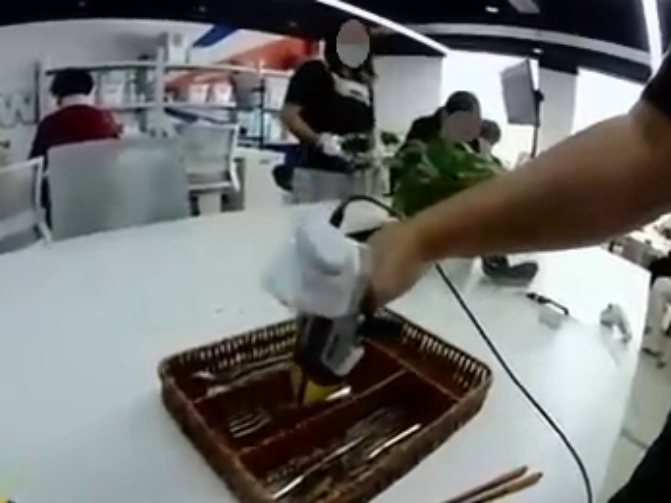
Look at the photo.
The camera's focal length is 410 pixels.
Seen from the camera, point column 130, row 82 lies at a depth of twelve feet.
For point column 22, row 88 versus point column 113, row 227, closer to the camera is point column 113, row 227.
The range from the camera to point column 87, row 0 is eleven feet.
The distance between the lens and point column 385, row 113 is nineteen feet.
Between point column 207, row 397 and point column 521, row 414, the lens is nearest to point column 207, row 397.
